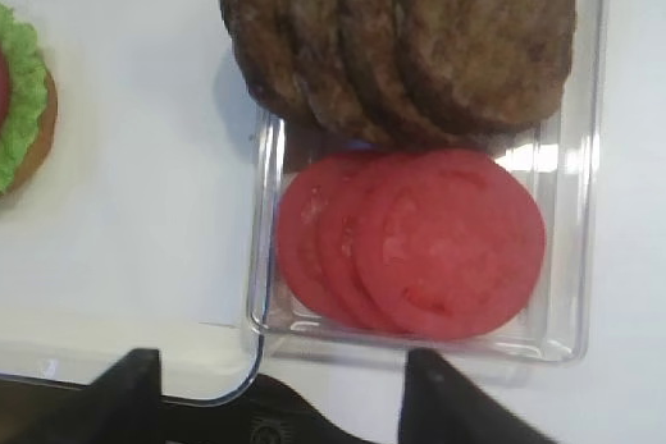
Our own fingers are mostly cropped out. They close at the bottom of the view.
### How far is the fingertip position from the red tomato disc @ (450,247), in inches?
6.6 in.

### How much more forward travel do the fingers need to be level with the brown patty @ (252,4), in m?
0.169 m.

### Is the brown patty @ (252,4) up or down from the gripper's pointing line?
Up.

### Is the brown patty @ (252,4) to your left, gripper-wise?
Yes.

